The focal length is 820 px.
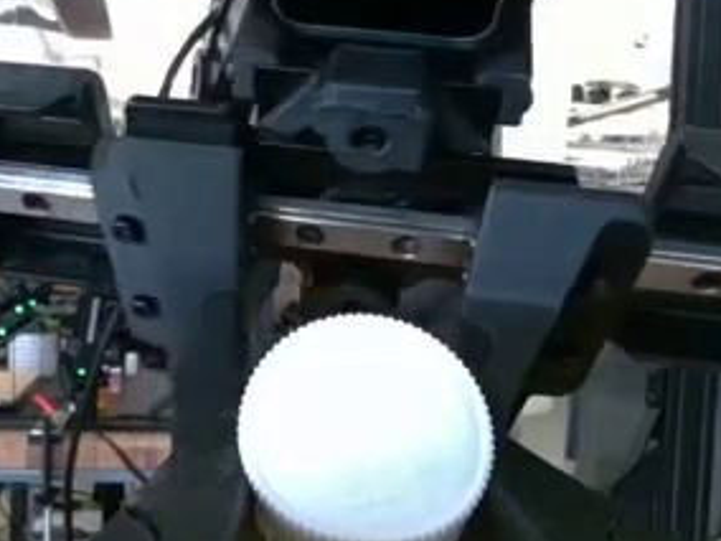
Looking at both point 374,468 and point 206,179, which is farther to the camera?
point 206,179

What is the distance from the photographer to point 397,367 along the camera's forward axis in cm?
8.6

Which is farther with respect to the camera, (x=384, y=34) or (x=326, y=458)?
(x=384, y=34)

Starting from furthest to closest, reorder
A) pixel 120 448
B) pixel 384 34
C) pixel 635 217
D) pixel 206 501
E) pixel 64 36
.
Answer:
pixel 64 36
pixel 120 448
pixel 384 34
pixel 635 217
pixel 206 501

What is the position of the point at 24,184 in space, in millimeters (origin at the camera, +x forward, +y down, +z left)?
(174, -19, 74)

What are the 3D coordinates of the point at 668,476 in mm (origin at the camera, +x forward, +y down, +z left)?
(607, 148, -220)

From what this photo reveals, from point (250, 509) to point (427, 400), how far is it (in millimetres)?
21

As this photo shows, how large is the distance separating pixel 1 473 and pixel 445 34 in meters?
1.58

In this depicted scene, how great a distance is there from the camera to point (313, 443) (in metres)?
0.08

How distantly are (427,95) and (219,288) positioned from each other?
2.25 inches

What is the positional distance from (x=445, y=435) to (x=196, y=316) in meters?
0.09

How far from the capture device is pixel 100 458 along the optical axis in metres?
1.55

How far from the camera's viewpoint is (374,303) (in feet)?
0.57

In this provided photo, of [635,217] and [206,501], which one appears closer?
[206,501]

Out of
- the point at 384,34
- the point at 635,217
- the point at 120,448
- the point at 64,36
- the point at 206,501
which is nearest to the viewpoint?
the point at 206,501

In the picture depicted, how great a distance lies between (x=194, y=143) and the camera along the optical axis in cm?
15.4

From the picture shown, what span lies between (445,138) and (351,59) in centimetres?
2.5

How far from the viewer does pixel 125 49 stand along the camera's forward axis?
4.98m

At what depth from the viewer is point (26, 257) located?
0.18 m

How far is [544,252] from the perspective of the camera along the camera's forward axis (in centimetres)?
15.5

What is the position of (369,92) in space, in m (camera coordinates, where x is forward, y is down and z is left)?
(0.170, -0.036, -0.001)

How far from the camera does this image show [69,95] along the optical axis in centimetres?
16.6
